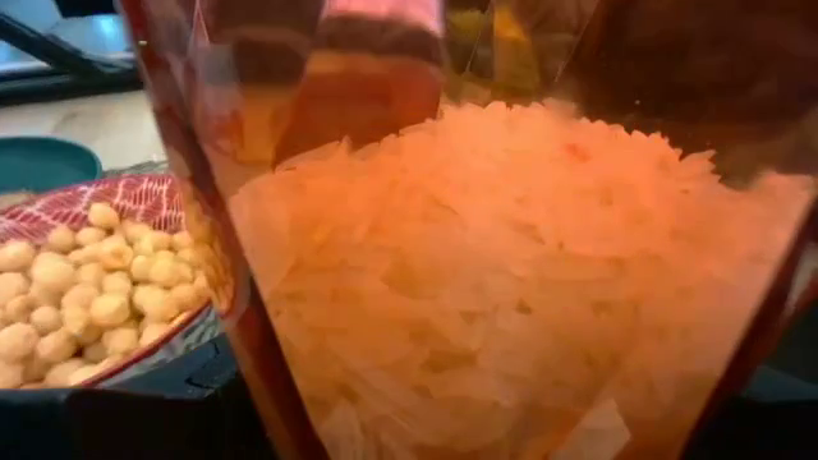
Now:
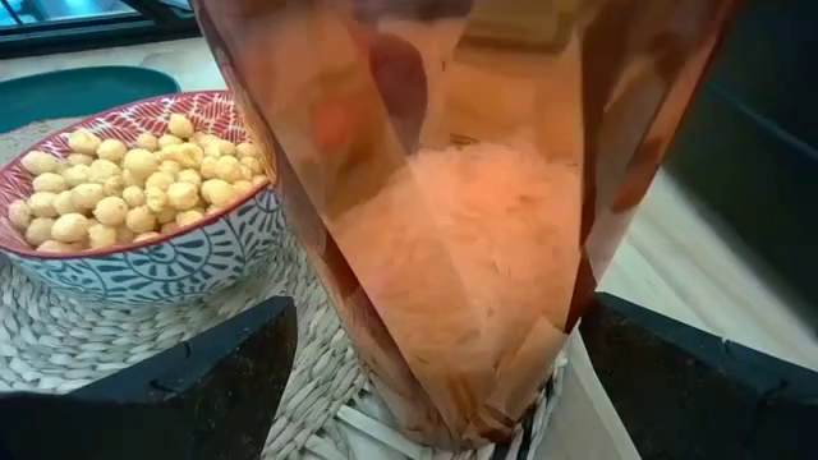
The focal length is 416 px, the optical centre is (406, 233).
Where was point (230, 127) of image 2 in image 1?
[164, 212]
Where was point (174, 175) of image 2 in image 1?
[98, 286]
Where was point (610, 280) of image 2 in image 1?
hidden
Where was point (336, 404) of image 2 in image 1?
out of view
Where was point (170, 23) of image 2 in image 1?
[92, 79]
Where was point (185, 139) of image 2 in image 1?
[110, 231]
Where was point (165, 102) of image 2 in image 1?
[83, 191]
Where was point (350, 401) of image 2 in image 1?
out of view
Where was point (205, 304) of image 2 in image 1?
hidden
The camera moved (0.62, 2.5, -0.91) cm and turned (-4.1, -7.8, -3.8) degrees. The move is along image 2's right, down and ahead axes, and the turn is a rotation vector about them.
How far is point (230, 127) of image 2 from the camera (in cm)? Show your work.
In image 1: (164, 212)
Lens distortion: small
Without the rotation = (164, 212) rotated by (4.1, 7.8, 3.8) degrees = (236, 171)
Shift in y = 171 - 127 = 44 px
Pixels from centre = 171 - 233 = -62 px
Depth = (focal length · move down - pixels from centre · move ahead) / shift = (416 · 2.5 - (-62) · (-0.91)) / 44 = (1040 - 56.42) / 44 = 983.58 / 44 = 22.4 cm
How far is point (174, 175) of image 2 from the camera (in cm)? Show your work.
In image 1: (98, 286)
Lens distortion: small
Without the rotation = (98, 286) rotated by (4.1, 7.8, 3.8) degrees = (178, 236)
Shift in y = 236 - 175 = 61 px
Pixels from centre = 236 - 233 = 3 px
Depth = (focal length · move down - pixels from centre · move ahead) / shift = (416 · 2.5 - 3 · (-0.91)) / 61 = (1040 - (-2.73)) / 61 = 1042.73 / 61 = 17.1 cm
